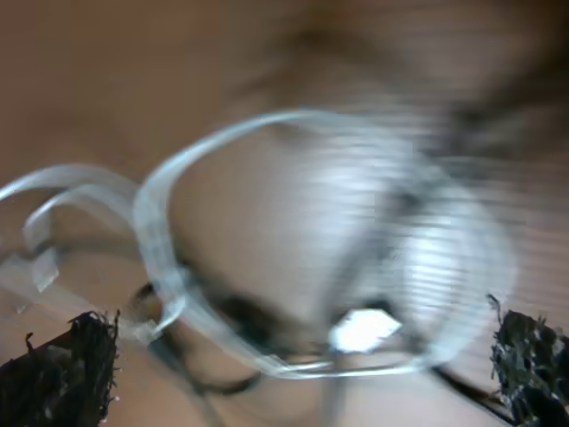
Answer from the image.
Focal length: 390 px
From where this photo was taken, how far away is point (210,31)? 122 millimeters
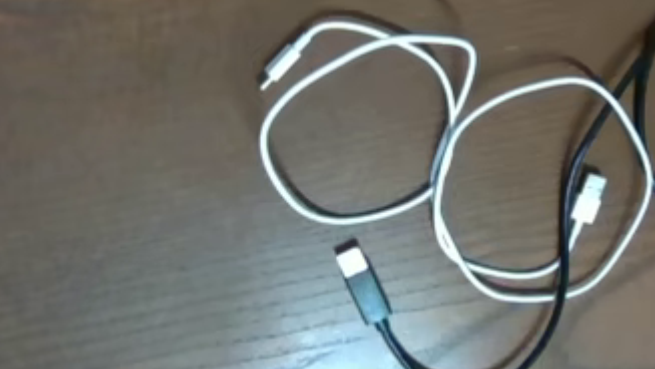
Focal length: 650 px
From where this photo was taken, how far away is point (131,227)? 312 millimeters
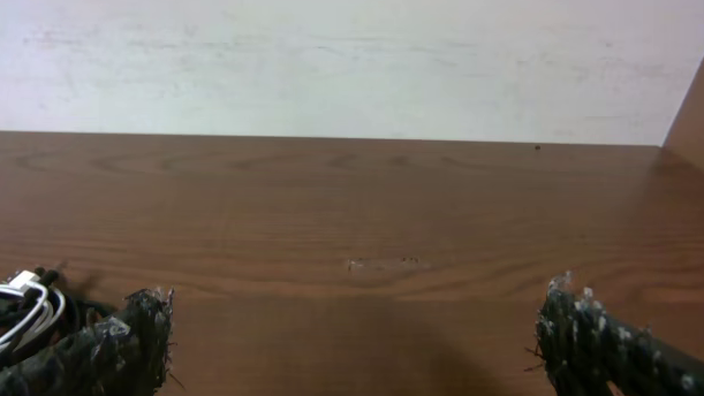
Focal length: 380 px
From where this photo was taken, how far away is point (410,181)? 504 millimeters
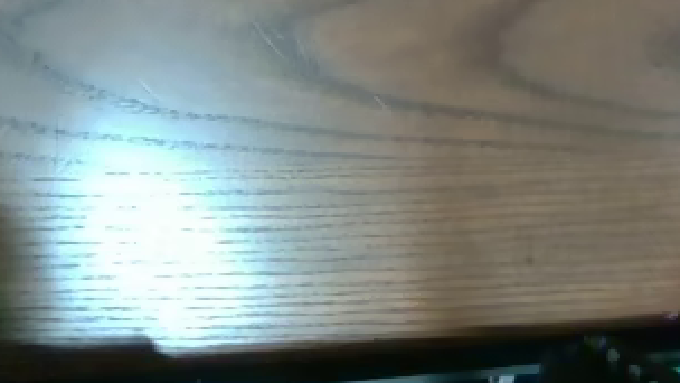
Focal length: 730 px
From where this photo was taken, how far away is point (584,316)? 429 millimeters
